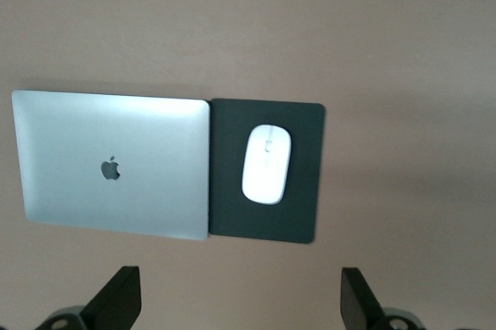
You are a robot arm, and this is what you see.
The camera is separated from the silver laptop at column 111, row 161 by fifty-one centimetres.
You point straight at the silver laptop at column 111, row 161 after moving twenty-one centimetres left and two centimetres up.
